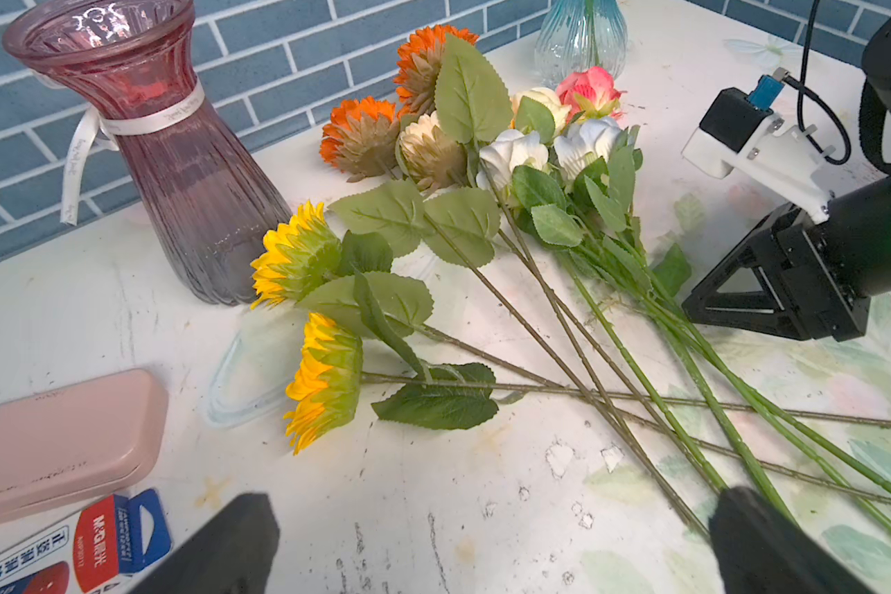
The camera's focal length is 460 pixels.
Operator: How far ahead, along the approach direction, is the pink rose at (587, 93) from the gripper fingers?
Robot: around 42.3 centimetres
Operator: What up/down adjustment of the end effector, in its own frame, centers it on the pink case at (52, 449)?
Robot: 16.1 centimetres down
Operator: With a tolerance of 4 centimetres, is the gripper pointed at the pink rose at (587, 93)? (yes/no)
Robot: no
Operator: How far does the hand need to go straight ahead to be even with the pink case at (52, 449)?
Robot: around 14.4 centimetres
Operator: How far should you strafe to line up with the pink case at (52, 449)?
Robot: 28.1 centimetres to the left
